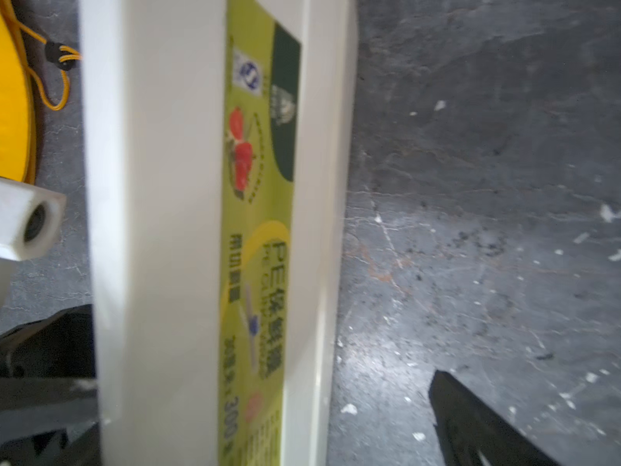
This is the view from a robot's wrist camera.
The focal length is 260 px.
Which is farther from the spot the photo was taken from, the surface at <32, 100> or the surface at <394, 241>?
surface at <32, 100>
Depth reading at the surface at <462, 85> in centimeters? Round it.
16
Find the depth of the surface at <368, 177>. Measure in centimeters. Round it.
18
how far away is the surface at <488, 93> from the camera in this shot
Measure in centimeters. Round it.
16
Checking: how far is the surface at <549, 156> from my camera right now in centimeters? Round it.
16
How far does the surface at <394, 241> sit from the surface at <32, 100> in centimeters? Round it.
35
